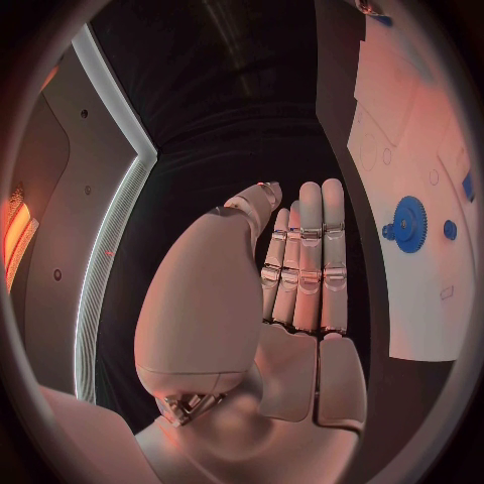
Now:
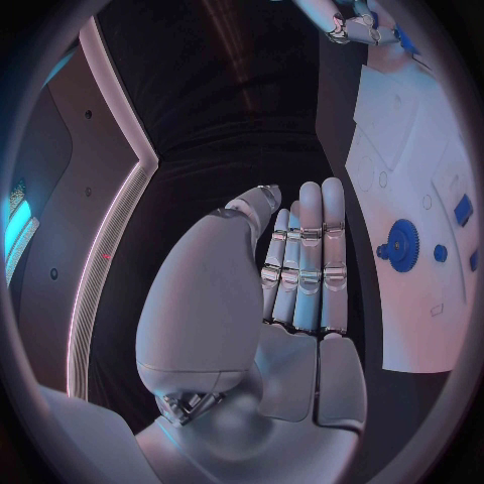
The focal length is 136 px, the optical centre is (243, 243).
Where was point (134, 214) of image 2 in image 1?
[135, 209]
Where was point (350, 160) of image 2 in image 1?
[352, 140]
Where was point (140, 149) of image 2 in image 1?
[138, 143]
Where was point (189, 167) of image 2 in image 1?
[188, 158]
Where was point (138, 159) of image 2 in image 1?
[137, 154]
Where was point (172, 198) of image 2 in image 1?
[172, 189]
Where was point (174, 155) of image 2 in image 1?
[173, 147]
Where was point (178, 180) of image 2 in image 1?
[178, 172]
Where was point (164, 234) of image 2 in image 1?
[165, 226]
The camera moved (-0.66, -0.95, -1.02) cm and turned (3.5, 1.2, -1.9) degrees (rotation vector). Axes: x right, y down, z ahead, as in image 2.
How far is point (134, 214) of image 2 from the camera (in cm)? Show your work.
In image 1: (135, 209)
Lens distortion: too large to triangulate
Estimated depth ≈ 107.8 cm
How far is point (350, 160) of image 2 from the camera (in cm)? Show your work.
In image 1: (352, 140)
Lens distortion: too large to triangulate
Estimated depth ≈ 27.6 cm
